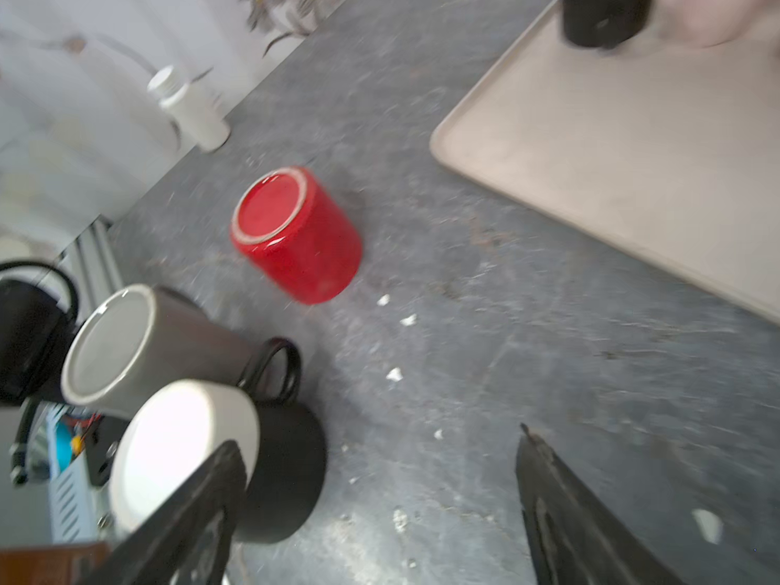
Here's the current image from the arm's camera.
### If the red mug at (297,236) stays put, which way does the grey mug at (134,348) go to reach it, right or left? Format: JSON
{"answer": "right"}

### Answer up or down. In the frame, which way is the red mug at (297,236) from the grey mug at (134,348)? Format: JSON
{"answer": "up"}

